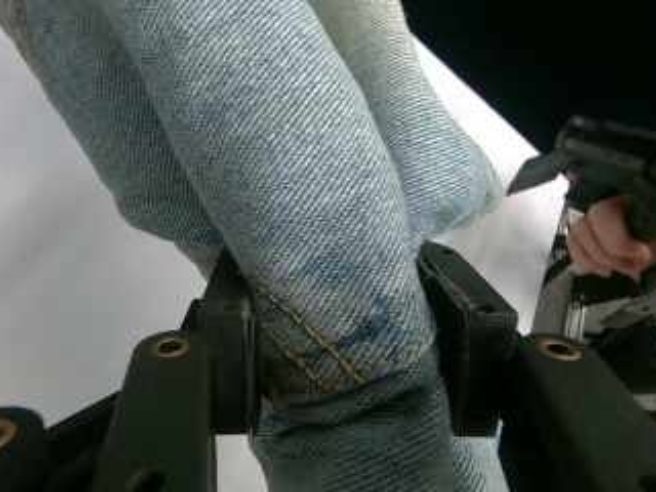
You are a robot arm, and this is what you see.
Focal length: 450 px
**Question:** Estimate the camera's range to the surface at (83, 273). Give it in centimeters. No need to be exact. Number only.
**Answer:** 23

**Question:** Distance between the surface at (83, 273) and the denim @ (324, 206) please
Give it in centimeters. No need to be exact. Number only.
**Answer:** 21

**Question:** please estimate depth for the denim @ (324, 206)
Give it in centimeters. No need to be exact. Number only.
**Answer:** 7

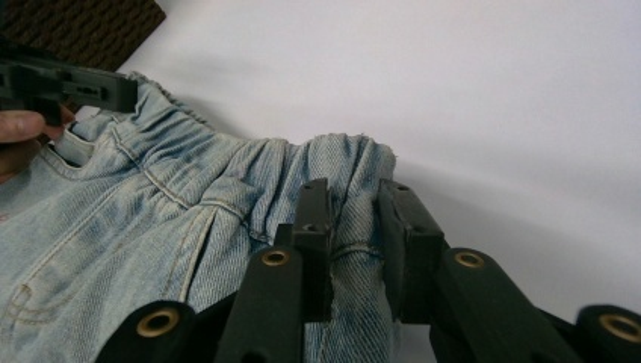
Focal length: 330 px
**Question:** Estimate the camera's range to the skirt @ (136, 227). Give it in centimeters. No need to be exact. Number only.
**Answer:** 17

**Question:** Distance between the surface at (88, 147) and the skirt @ (136, 227) please
Give it in centimeters. No need to be exact. Number only.
**Answer:** 8

**Question:** please estimate depth for the surface at (470, 127)
Give it in centimeters. No need to be exact. Number only.
**Answer:** 18

